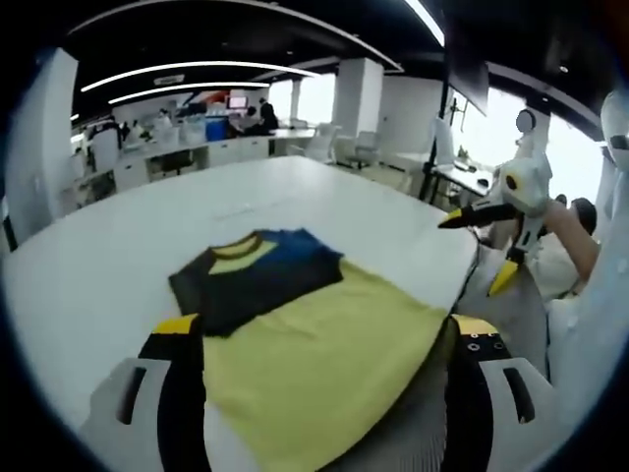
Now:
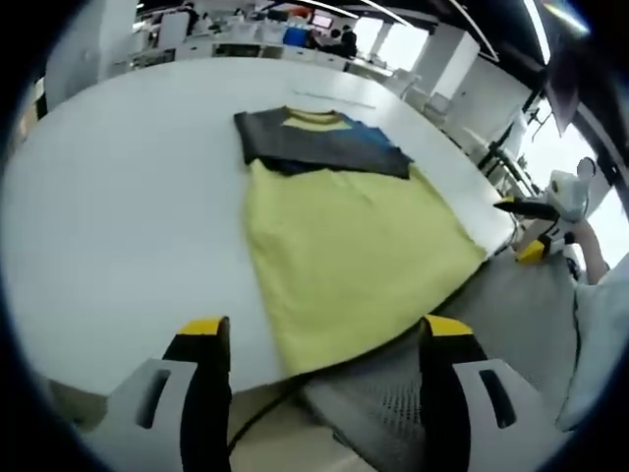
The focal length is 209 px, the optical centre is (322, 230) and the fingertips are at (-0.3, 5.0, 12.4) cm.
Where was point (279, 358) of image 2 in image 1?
out of view
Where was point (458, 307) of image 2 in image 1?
[419, 394]
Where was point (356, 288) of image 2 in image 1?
[312, 418]
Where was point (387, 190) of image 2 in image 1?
[322, 306]
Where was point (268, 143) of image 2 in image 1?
[201, 307]
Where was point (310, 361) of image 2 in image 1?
out of view
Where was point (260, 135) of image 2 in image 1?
[193, 299]
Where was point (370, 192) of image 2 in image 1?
[305, 320]
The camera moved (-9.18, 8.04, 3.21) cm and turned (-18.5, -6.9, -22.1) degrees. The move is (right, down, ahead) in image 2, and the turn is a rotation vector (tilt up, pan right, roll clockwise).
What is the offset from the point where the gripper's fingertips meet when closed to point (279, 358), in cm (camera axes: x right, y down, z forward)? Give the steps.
In image 1: out of view, so can't triangulate
Depth by eye ≈ 13.5 cm
Right of the camera ≈ -3.3 cm
Down from the camera ≈ 9.8 cm
From the fingertips = (right, down, depth) − fingertips = (-3.3, 9.8, 13.5) − (-0.3, 5.0, 12.4) = (-3.0, 4.8, 1.1) cm
Is that point where the fingertips would close? no
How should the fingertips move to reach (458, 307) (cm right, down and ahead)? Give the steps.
In image 1: (419, 394)
Lens distortion: too large to triangulate
Depth by eye ≈ 22.0 cm
Right of the camera ≈ 18.1 cm
Down from the camera ≈ 10.2 cm
From the fingertips = (right, down, depth) − fingertips = (18.1, 10.2, 22.0) − (-0.3, 5.0, 12.4) = (18.4, 5.2, 9.6) cm
Is that point where the fingertips would close? no
